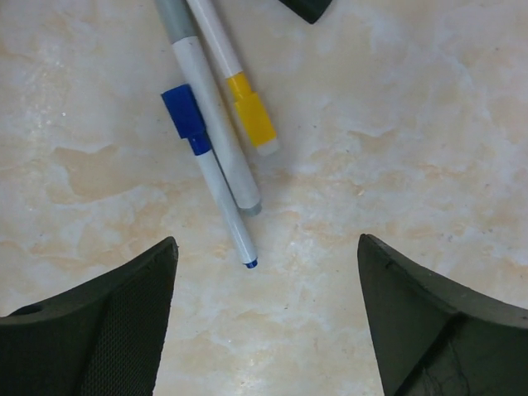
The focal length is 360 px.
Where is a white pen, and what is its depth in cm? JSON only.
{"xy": [180, 102], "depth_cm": 16.3}
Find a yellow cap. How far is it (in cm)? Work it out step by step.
Location: (250, 109)
Edge pixels: (235, 75), (270, 152)
Apparent size = √((270 − 235)² + (152 − 75)²) = 85 px
True size ≈ 4.0 cm
Depth = focal length × true size / apparent size = 360 × 4.0 / 85 = 16.9 cm
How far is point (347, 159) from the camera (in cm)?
19.9
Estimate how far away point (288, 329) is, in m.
0.231
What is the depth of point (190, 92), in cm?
16.4
